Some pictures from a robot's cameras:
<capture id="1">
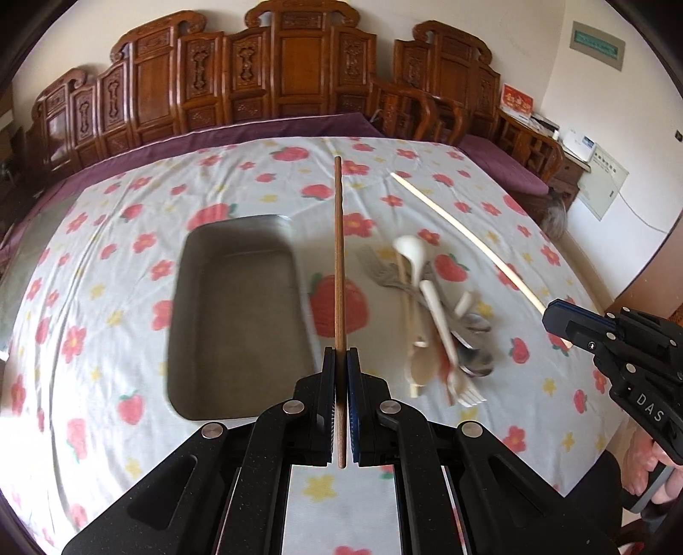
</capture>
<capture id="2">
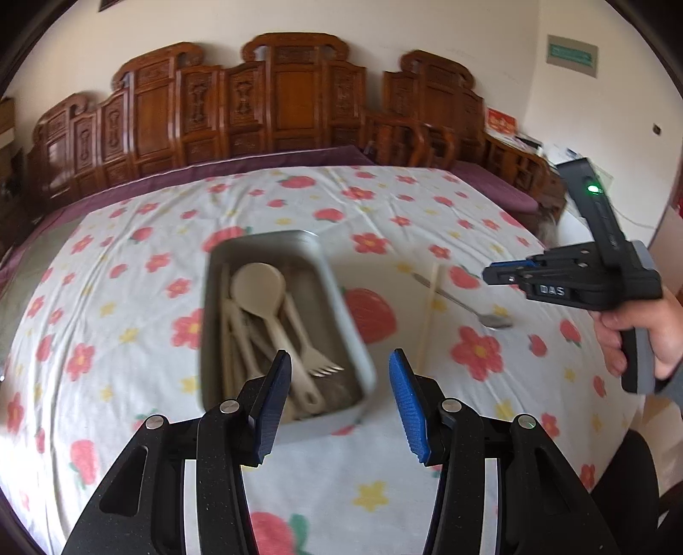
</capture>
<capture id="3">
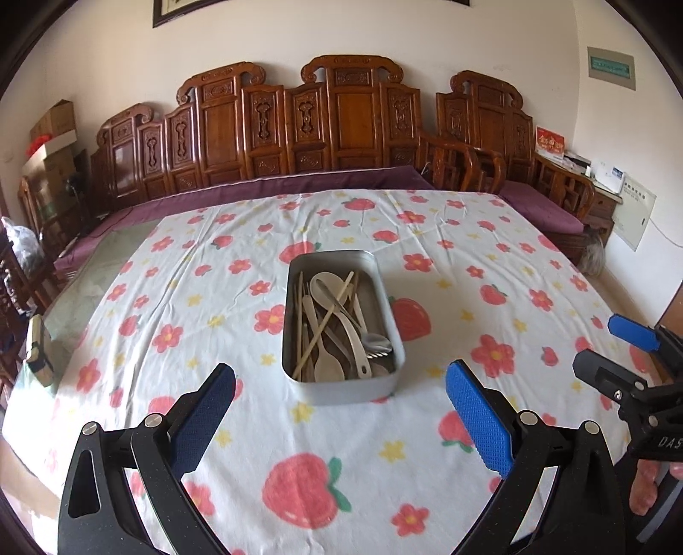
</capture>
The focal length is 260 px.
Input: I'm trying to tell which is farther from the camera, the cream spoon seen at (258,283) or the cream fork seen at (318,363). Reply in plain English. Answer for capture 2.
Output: Given the cream spoon seen at (258,283) and the cream fork seen at (318,363), the farther one from the lens is the cream spoon.
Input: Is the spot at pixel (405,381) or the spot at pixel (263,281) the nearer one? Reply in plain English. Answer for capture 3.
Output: Between the spot at pixel (405,381) and the spot at pixel (263,281), the one more in the foreground is the spot at pixel (405,381).
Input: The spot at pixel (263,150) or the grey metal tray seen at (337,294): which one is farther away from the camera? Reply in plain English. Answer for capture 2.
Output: Of the spot at pixel (263,150) and the grey metal tray seen at (337,294), the one with the larger depth is the spot at pixel (263,150).
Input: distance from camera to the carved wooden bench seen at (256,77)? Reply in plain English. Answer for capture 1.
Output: The carved wooden bench seen at (256,77) is at a depth of 83.4 centimeters.
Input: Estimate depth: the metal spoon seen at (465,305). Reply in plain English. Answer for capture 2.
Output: Along the camera's viewing axis, the metal spoon seen at (465,305) is 30.4 centimeters out.
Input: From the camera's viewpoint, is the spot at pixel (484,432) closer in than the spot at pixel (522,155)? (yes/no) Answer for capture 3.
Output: yes
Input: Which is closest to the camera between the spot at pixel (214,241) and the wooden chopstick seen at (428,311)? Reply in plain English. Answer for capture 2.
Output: Of the spot at pixel (214,241) and the wooden chopstick seen at (428,311), the camera is closer to the wooden chopstick seen at (428,311).
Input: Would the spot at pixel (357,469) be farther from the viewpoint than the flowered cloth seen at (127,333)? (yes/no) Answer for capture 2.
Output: no
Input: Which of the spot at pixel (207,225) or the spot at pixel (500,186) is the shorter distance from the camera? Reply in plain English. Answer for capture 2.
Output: In the comparison between the spot at pixel (207,225) and the spot at pixel (500,186), the closer to the camera is the spot at pixel (207,225).
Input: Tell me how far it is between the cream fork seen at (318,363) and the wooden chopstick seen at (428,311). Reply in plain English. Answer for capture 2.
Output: The 3D distance between the cream fork seen at (318,363) and the wooden chopstick seen at (428,311) comes to 14.4 centimeters.
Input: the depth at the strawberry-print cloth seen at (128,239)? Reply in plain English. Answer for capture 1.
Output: The range from the camera to the strawberry-print cloth seen at (128,239) is 31.2 centimeters.
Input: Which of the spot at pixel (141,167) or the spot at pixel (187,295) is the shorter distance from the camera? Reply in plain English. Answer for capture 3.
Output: When the spot at pixel (141,167) and the spot at pixel (187,295) are compared by distance to the camera, the closer is the spot at pixel (187,295).
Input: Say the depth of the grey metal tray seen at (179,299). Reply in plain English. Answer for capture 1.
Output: The z-distance from the camera to the grey metal tray seen at (179,299) is 21.2 centimeters.
